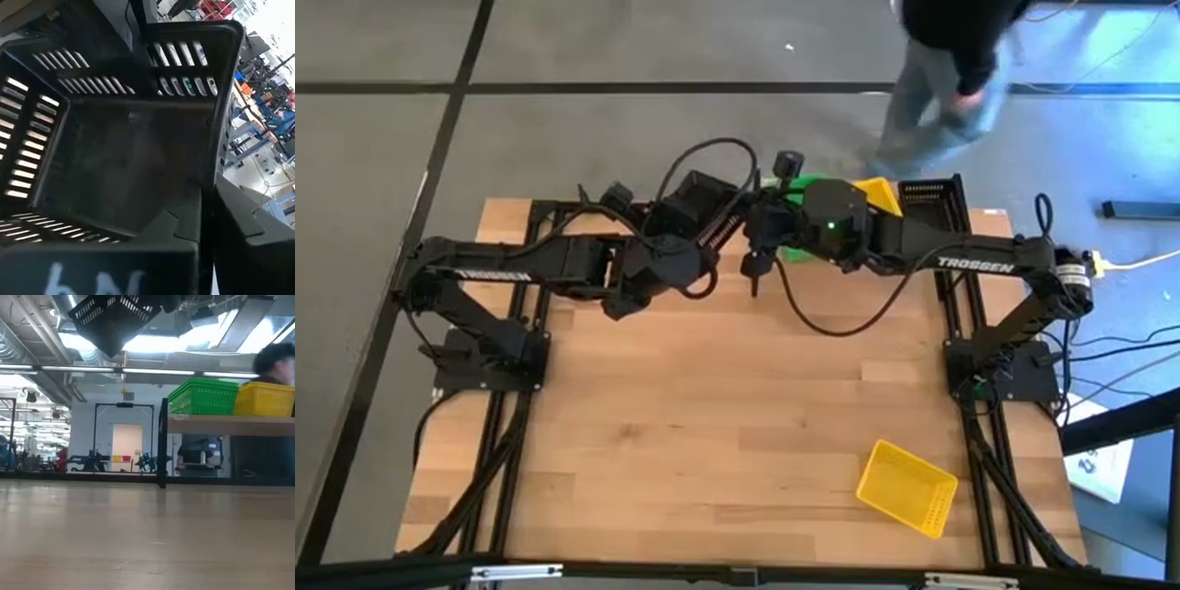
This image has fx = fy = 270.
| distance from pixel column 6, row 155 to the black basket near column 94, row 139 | 0.07 m. |
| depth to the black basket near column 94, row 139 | 0.21 m. |
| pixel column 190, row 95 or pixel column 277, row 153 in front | Pixel column 190, row 95. |
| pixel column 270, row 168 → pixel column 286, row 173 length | 0.42 m. |
